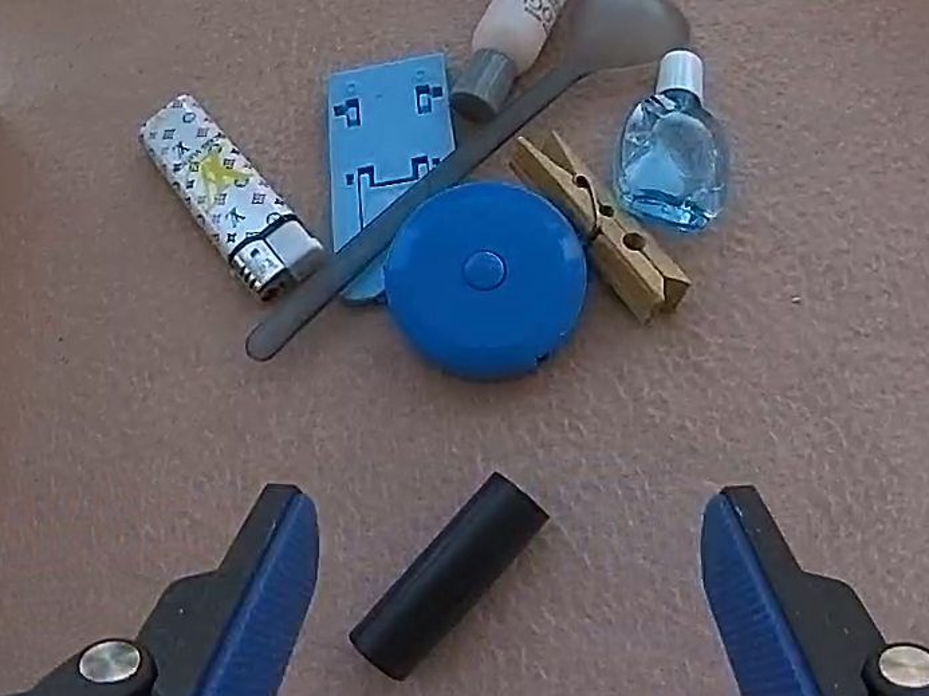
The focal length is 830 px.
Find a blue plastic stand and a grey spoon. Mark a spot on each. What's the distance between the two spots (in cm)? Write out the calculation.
Blue plastic stand: pixel (382, 141), depth ≈ 23.6 cm
Grey spoon: pixel (622, 26), depth ≈ 24.1 cm
Difference in the image plane ≈ 8.0 cm
Depth difference = 24.1 - 23.6 = 0.5 cm
Straight-line distance = √(difference in the image plane² + depth difference²) = √(8.0² + 0.5²) = 8.0 cm
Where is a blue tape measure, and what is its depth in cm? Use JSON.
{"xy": [488, 283], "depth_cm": 20.1}
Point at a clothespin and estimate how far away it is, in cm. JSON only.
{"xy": [598, 228], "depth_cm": 20.6}
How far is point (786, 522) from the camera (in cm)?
18.2
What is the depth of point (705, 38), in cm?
24.5
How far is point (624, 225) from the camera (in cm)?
20.7
